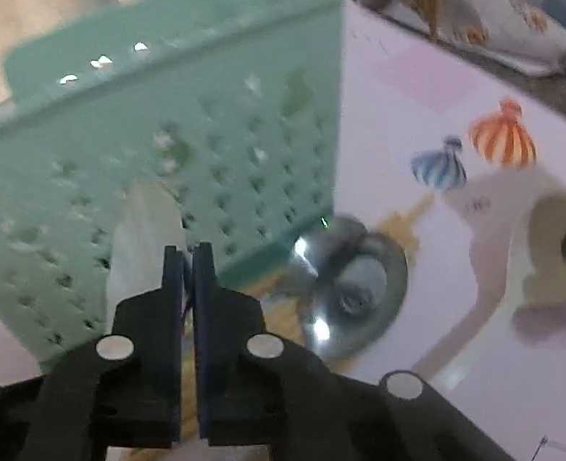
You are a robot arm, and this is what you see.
**Tell me how far it is between pixel column 429, row 76 and pixel column 525, row 204. Report lengths in cm.**
17.7 cm.

**what is distance of pixel column 429, row 76 to the camera
Report lengths in cm.**
40.7 cm.

**How far does pixel column 525, row 204 lie from the point of view of this shot? Report lengths in cm.**
29.1 cm.

**What distance is pixel column 302, row 31 from the camera at? Report lengths in cm.**
16.8 cm.

**Assess if pixel column 46, row 355 is at a larger distance from the camera than pixel column 49, row 49.**
Yes.

**Say the depth of pixel column 319, row 149. Report lengths in cm.**
22.2 cm.

